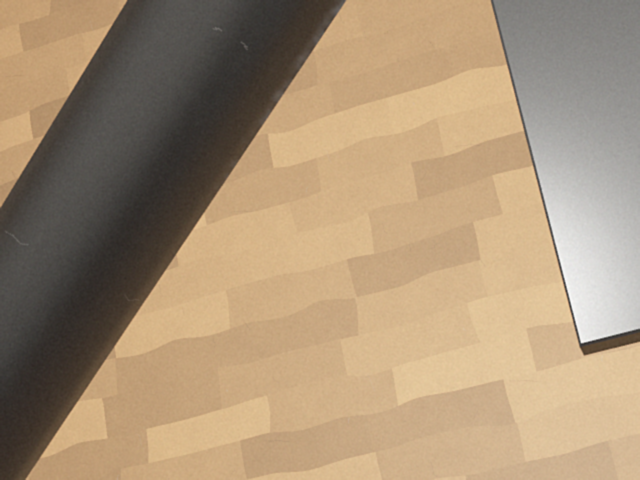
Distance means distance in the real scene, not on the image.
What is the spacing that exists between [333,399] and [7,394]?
4.165 ft

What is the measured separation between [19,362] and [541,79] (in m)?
0.609

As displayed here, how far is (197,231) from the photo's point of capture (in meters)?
1.711

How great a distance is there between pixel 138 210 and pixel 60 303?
0.032 m

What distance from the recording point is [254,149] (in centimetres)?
172.2

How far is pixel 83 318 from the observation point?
316mm

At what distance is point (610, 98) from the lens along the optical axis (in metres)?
0.845

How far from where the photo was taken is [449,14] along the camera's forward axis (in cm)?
169.3

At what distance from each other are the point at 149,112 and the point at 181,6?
2.6 cm

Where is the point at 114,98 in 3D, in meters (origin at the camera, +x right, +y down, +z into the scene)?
(-0.049, -0.034, 0.298)

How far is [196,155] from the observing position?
11.91 inches

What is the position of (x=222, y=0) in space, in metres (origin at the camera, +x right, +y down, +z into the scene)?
(-0.022, -0.055, 0.287)

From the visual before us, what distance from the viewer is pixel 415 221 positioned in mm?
1616

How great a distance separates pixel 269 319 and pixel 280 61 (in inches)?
53.06

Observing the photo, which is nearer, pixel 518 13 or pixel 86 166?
pixel 86 166

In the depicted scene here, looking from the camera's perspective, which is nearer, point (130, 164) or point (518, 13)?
point (130, 164)

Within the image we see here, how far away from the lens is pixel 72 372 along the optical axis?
0.326m

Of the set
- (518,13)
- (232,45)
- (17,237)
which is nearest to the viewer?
(232,45)

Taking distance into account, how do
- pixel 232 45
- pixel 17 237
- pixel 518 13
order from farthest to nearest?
pixel 518 13
pixel 17 237
pixel 232 45

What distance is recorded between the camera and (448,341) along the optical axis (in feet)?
5.098

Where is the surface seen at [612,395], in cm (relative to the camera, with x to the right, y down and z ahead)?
(34.2, 18.2, 147.2)

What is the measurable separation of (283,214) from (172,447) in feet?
1.109
